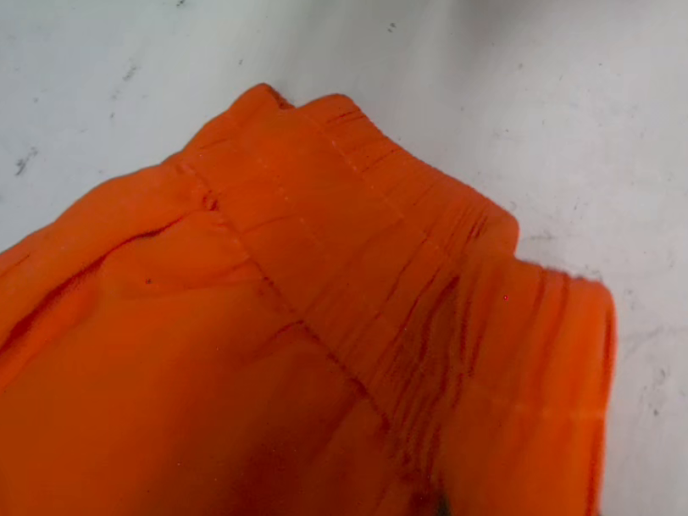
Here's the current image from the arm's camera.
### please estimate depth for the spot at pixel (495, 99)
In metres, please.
0.175 metres.

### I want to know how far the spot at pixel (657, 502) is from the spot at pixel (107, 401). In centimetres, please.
13.9 centimetres.

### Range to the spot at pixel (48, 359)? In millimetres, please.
190 millimetres.

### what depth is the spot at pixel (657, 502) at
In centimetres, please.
12.4 centimetres.

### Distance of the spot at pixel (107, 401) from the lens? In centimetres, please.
17.7 centimetres.

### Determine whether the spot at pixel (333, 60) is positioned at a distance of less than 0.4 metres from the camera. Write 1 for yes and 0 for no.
1

